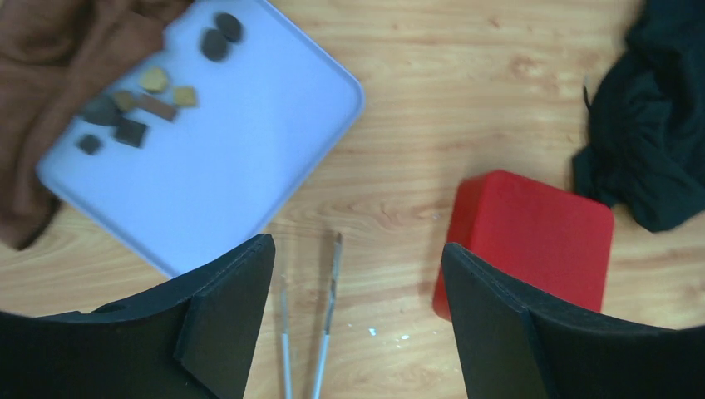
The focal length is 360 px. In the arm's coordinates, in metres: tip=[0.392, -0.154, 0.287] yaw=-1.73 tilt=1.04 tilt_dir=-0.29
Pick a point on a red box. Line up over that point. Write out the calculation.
Red box: pixel (529, 226)
Where the gripper would land: (306, 253)
Gap right in the image ≈ 0.245 m
Gap up in the image ≈ 0.034 m
Image right, in the arm's axes = (cos(yaw), sin(yaw)) = (cos(-1.73), sin(-1.73)) = (-0.159, -0.987)
Image up, in the arm's axes = (-sin(yaw), cos(yaw)) = (0.987, -0.159)
Move = gap right × image right + gap up × image up = 0.245 × (-0.159, -0.987) + 0.034 × (0.987, -0.159) = (-0.005, -0.247) m
Target = tip + move = (0.392, -0.154) + (-0.005, -0.247) = (0.387, -0.401) m
Length of the move = √((-0.005)² + (-0.247)²) = 0.247 m
Already lined up (within 0.02 m)? 0.247 ≥ 0.02, so no
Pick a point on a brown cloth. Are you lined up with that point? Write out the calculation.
Brown cloth: pixel (74, 41)
Where the gripper would land: (306, 253)
Gap right in the image ≈ -0.249 m
Gap up in the image ≈ 0.209 m
Image right, in the arm's axes = (cos(yaw), sin(yaw)) = (cos(-1.73), sin(-1.73)) = (-0.159, -0.987)
Image up, in the arm's axes = (-sin(yaw), cos(yaw)) = (0.987, -0.159)
Move = gap right × image right + gap up × image up = -0.249 × (-0.159, -0.987) + 0.209 × (0.987, -0.159) = (0.246, 0.213) m
Target = tip + move = (0.392, -0.154) + (0.246, 0.213) = (0.638, 0.059) m
Length of the move = √(0.246² + 0.213²) = 0.325 m
Lined up (within 0.02 m)? 0.325 ≥ 0.02, so no
